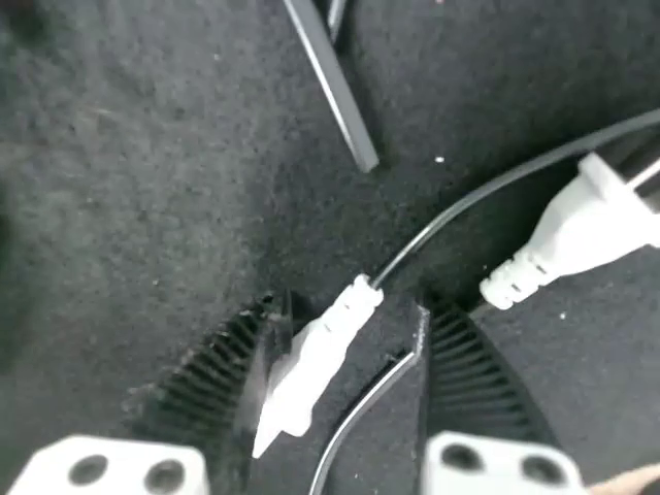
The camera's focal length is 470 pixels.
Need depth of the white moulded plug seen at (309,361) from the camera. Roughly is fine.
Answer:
12 cm
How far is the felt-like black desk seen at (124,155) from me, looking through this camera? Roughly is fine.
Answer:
10 cm
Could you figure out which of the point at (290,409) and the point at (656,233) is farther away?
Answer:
the point at (290,409)
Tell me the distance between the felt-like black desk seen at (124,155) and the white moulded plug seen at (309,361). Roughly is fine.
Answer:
7 cm
